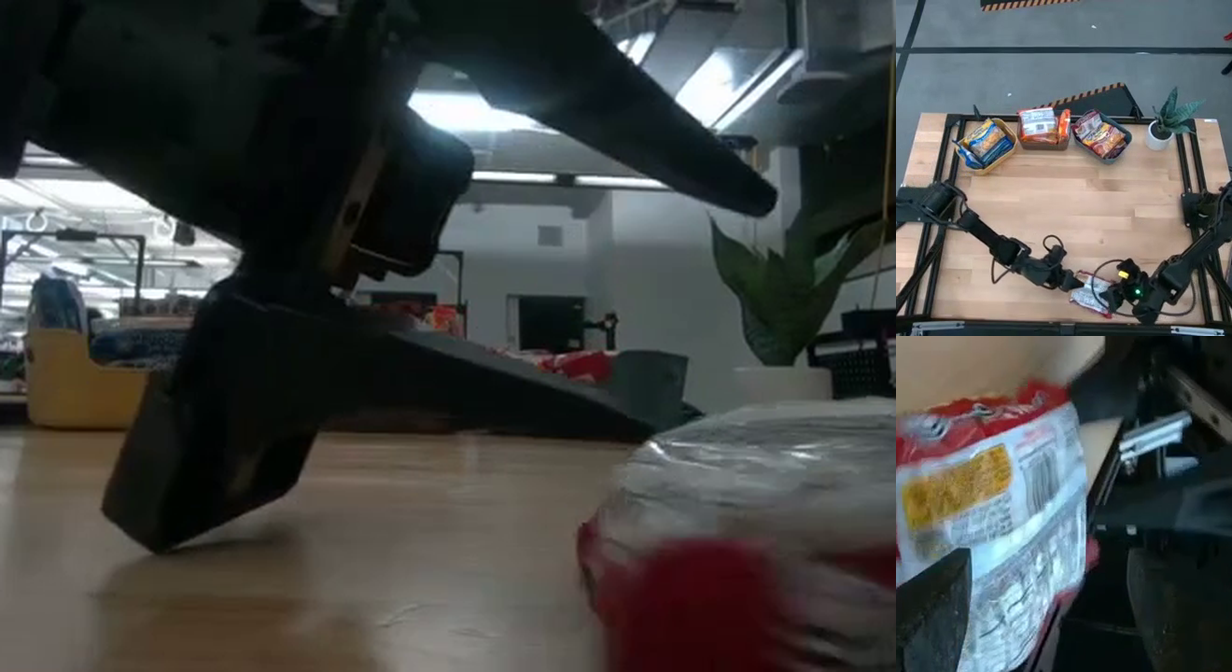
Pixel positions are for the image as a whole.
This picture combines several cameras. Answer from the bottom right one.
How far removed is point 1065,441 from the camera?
171 millimetres

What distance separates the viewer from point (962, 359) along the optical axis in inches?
5.74

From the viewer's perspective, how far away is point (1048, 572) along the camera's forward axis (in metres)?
0.160

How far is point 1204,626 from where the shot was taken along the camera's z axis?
74 mm

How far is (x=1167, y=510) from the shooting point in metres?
0.170

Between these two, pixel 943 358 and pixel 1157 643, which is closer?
pixel 1157 643

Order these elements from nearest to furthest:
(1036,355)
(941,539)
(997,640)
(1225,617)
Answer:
(1225,617)
(941,539)
(997,640)
(1036,355)

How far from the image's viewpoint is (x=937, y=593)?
0.245ft

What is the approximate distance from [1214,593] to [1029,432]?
0.090 meters

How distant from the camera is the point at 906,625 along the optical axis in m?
0.061

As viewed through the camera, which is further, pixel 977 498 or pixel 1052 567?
pixel 1052 567

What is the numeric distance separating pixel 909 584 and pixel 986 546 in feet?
0.158

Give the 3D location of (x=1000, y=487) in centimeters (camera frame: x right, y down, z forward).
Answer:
(-2.2, -0.6, 13.0)

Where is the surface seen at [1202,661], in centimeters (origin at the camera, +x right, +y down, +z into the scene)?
(2.5, 2.9, 7.5)

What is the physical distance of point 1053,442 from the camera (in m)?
0.161

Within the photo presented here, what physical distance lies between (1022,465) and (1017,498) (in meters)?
0.012

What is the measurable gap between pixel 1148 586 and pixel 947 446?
0.070 m
